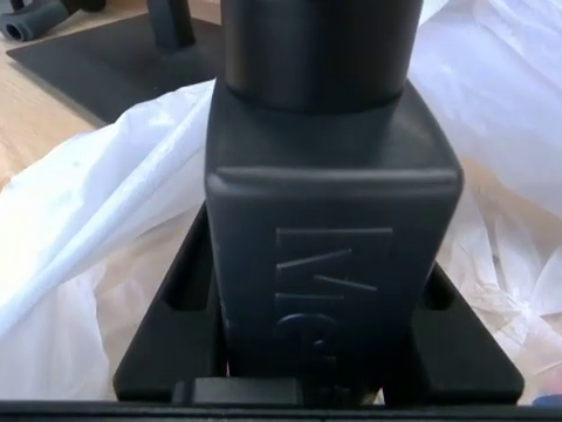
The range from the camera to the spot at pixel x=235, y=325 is 7.0 cm.
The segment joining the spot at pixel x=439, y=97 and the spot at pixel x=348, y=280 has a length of 10.4 cm.
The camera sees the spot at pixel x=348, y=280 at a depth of 6.2 cm.
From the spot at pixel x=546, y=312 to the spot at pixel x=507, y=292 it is 1.3 cm.
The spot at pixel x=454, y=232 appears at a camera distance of 16.1 cm.
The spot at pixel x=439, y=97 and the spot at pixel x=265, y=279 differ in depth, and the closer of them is the spot at pixel x=265, y=279.
